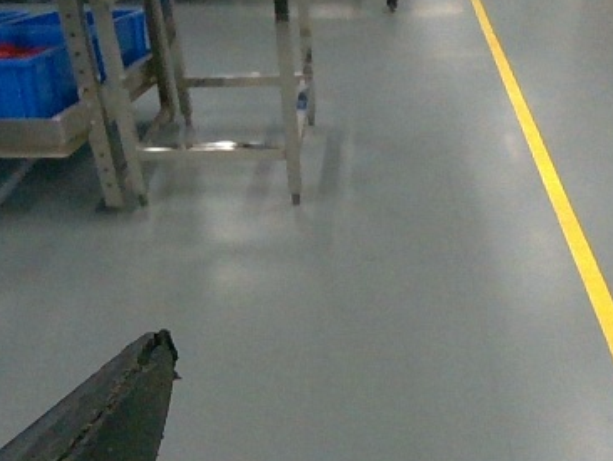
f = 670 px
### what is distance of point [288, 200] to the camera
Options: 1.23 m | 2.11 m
2.11 m

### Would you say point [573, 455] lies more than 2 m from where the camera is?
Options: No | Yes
No

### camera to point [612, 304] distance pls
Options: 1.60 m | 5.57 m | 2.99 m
1.60 m

